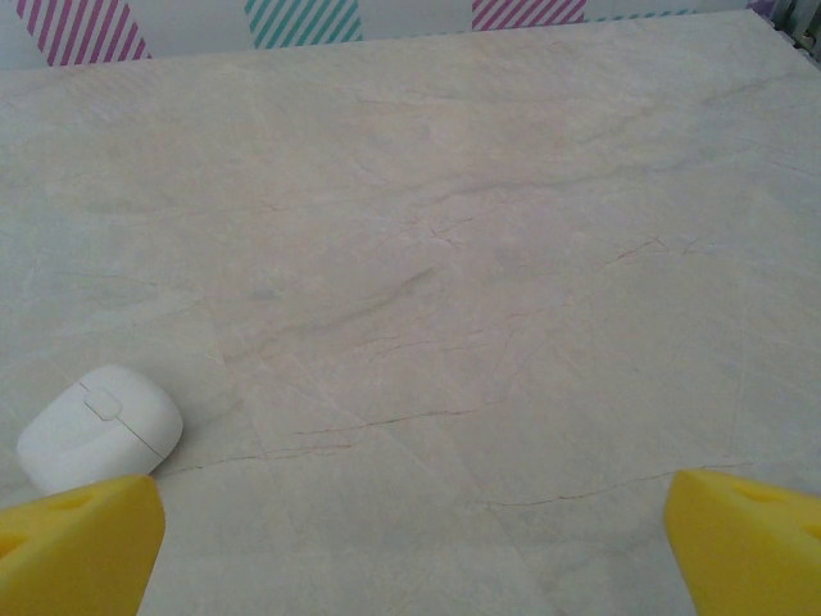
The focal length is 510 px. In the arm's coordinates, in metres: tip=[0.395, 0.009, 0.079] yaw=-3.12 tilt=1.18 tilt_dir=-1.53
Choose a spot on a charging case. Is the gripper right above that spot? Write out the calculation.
Charging case: pixel (101, 427)
Spot straight below the gripper: (427, 589)
Offset right in the image ~ -0.103 m
Offset up in the image ~ 0.043 m
Image right, in the arm's axes = (cos(yaw), sin(yaw)) = (cos(-3.12), sin(-3.12)) = (-1.000, -0.022)
Image up, in the arm's axes = (-sin(yaw), cos(yaw)) = (0.022, -1.000)
Move = offset right * image right + offset up * image up = -0.103 * (-1.000, -0.022) + 0.043 * (0.022, -1.000) = (0.104, -0.041) m
Target = tip + move = (0.395, 0.009) + (0.104, -0.041) = (0.499, -0.032) m
Distance to move = sqrt(0.104**2 + (-0.041)**2) = 0.112 m
Lined up (within 0.02 m)? 0.112 >= 0.02, so no
